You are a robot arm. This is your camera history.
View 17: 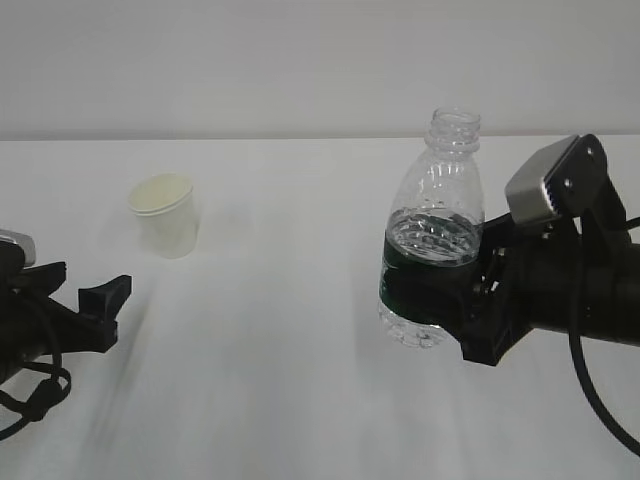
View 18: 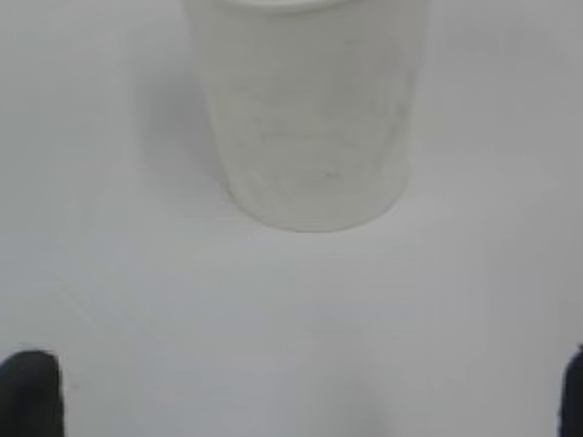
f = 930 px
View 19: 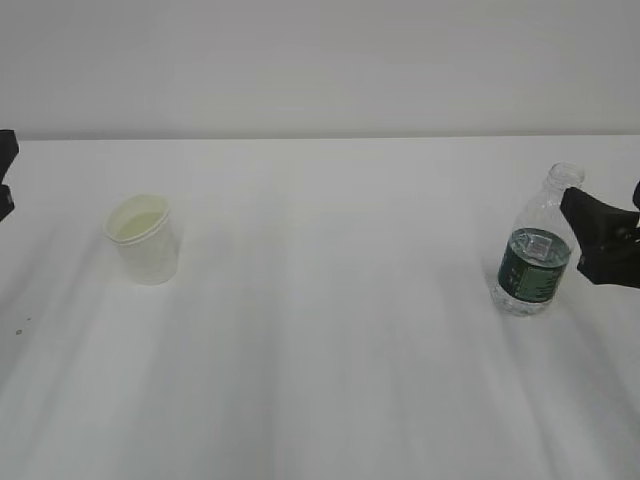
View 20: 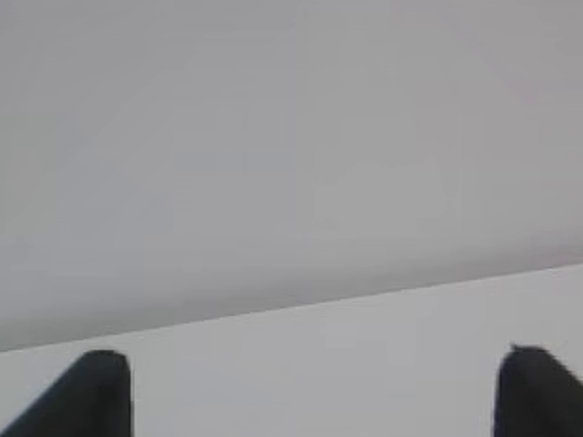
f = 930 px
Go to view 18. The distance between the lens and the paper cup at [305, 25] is 192 millimeters.
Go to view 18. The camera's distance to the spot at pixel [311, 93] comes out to 209 millimeters.
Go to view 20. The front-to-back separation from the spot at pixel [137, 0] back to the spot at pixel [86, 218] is 75 millimeters.
